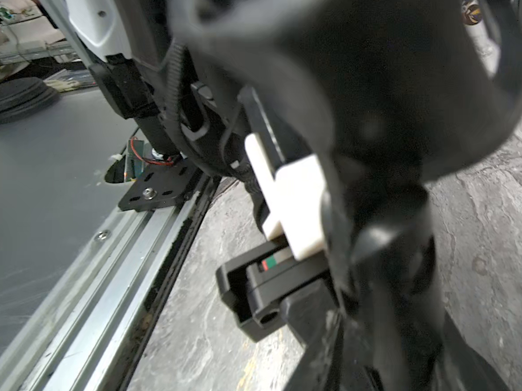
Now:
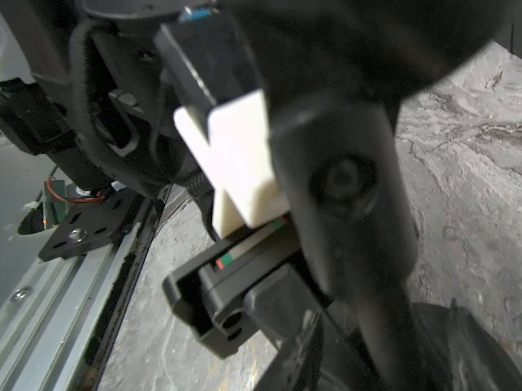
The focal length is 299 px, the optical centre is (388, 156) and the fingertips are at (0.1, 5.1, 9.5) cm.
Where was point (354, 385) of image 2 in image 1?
out of view
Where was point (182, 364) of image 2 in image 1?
[219, 332]
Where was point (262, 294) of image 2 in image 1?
[296, 303]
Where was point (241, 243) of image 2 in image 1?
[284, 249]
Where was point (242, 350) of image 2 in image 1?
[271, 335]
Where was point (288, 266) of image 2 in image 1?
[320, 281]
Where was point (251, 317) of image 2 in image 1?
[284, 321]
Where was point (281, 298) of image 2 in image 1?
[311, 310]
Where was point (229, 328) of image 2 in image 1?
[265, 323]
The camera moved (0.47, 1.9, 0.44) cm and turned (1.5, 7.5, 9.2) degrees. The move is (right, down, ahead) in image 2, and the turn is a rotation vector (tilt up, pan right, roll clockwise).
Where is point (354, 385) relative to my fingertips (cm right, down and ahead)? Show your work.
In image 1: out of view, so can't triangulate
Depth by eye ≈ 10.8 cm
Right of the camera ≈ -1.2 cm
Down from the camera ≈ 7.7 cm
From the fingertips = (right, down, depth) - fingertips = (-1.2, 7.7, 10.8) - (0.1, 5.1, 9.5) = (-1.3, 2.6, 1.3) cm
Between the fingers? no
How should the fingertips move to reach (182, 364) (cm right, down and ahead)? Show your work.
In image 1: (219, 332)
Lens distortion: small
With the camera's turn undone = (219, 332) rotated by (-1.5, -7.5, -9.2) degrees = (195, 389)
Disparity in y = 389 - 364 = 25 px
Pixels from centre = 389 - 156 = 233 px
Depth = (focal length * move down - pixels from centre * move ahead) / disparity = (299 * 1.9 - 233 * 0.44) / 25 = (568.1 - 102.52) / 25 = 465.58 / 25 = 18.6 cm
Right of the camera ≈ -12.8 cm
Down from the camera ≈ 12.1 cm
From the fingertips = (right, down, depth) - fingertips = (-12.8, 12.1, 18.6) - (0.1, 5.1, 9.5) = (-12.9, 7.0, 9.1) cm
Between the fingers? no
